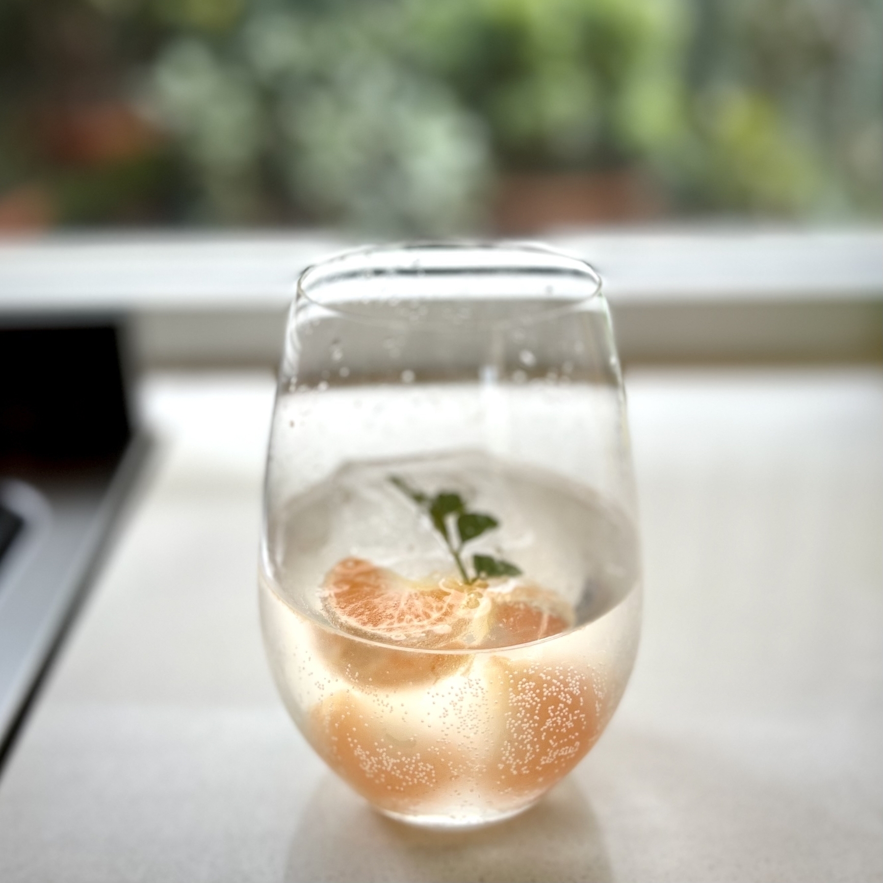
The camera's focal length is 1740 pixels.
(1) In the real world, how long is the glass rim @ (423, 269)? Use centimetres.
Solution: Best guess, 6.8 cm.
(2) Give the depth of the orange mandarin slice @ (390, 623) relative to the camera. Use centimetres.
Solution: The depth is 35.9 cm.
